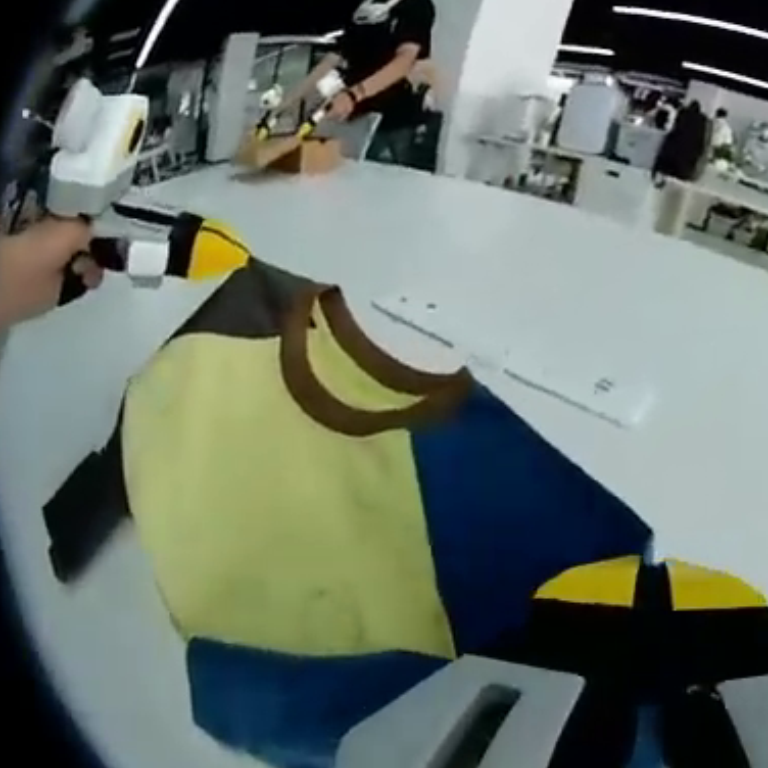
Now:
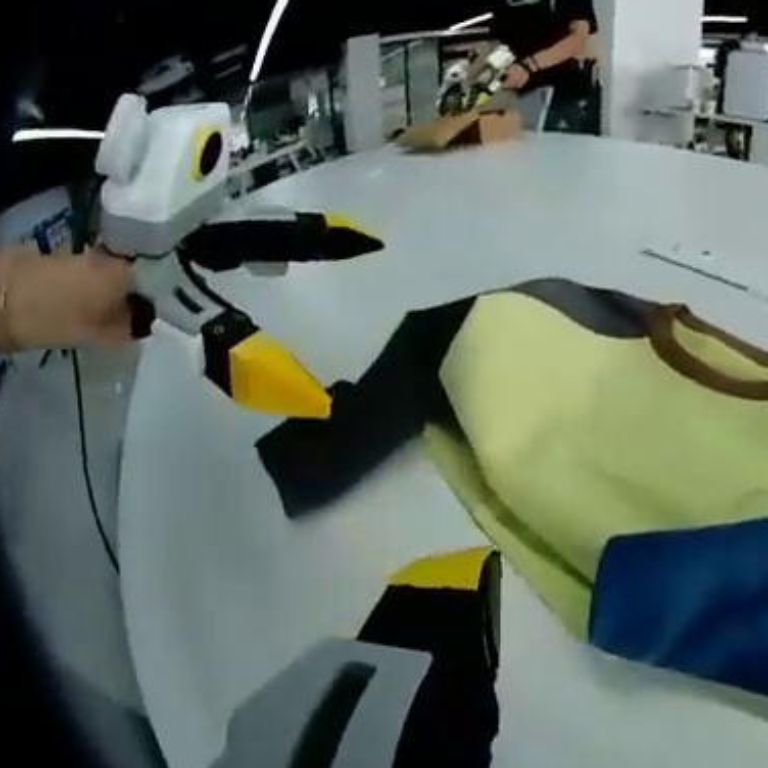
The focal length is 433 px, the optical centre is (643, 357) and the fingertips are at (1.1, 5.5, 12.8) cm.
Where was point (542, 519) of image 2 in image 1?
[172, 605]
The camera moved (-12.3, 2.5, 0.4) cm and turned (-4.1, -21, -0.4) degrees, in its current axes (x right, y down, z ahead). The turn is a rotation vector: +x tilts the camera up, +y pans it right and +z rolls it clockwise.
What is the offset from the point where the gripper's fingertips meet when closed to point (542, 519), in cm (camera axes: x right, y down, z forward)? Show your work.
Match in image 1: (172, 605)
Lens distortion: too large to triangulate
Depth by eye ≈ 17.6 cm
Right of the camera ≈ -4.4 cm
Down from the camera ≈ 7.1 cm
Offset = (right, down, depth) − fingertips = (-4.4, 7.1, 17.6) − (1.1, 5.5, 12.8) = (-5.5, 1.6, 4.8) cm
Is that point where the fingertips would close? no
